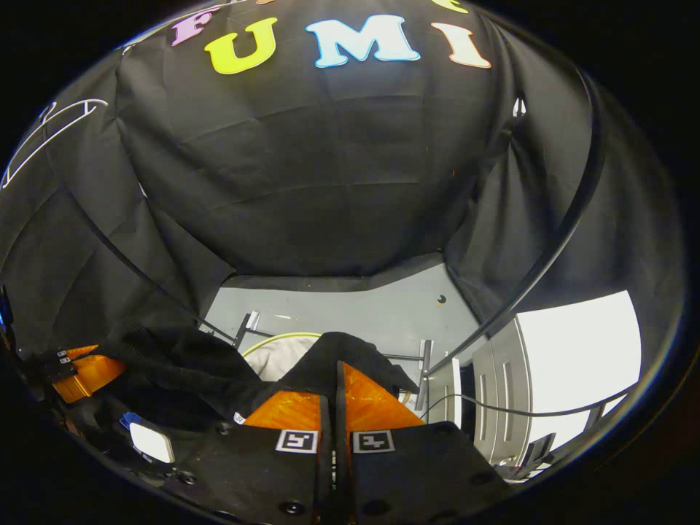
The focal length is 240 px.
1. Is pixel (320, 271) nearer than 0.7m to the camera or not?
No.
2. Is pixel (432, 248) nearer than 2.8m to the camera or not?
Yes.
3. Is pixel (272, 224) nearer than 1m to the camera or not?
Yes.
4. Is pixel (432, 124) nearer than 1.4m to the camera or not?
Yes.
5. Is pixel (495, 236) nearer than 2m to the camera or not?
Yes.
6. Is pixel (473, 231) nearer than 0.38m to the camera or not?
No.
